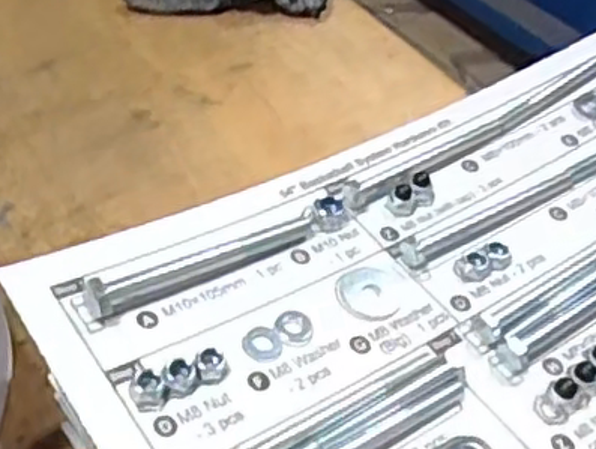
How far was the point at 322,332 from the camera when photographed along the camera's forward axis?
0.379 meters

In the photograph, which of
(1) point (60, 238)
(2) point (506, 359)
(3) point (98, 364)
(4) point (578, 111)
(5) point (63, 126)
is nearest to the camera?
(3) point (98, 364)

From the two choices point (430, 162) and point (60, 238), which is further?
point (60, 238)

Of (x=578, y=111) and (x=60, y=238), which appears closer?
(x=578, y=111)

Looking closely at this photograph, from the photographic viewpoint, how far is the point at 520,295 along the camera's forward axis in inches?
16.00

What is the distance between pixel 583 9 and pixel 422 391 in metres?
1.507

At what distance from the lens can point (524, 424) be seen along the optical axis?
36.2 centimetres

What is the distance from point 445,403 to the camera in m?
0.360

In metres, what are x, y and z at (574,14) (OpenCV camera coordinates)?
(0.524, -0.399, 1.728)

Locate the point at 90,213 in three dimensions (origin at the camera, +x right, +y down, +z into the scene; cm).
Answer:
(-13.3, -0.7, 57.1)

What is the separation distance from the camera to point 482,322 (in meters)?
0.394

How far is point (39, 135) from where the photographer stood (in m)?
0.611

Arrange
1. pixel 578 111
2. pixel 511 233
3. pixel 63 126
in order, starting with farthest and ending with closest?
pixel 63 126 > pixel 578 111 > pixel 511 233

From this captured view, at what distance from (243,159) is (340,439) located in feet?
1.023

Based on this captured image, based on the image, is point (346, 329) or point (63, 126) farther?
point (63, 126)

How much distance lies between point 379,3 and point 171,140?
1.491 metres

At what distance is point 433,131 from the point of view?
48.5cm

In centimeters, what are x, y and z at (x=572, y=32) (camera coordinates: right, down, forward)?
(53.1, -37.2, 176.1)

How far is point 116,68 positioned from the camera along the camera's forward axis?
666mm

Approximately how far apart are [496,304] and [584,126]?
14.4cm

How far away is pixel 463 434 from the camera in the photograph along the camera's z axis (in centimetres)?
35.5

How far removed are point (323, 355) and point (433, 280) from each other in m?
0.071

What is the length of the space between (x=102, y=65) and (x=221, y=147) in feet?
0.399
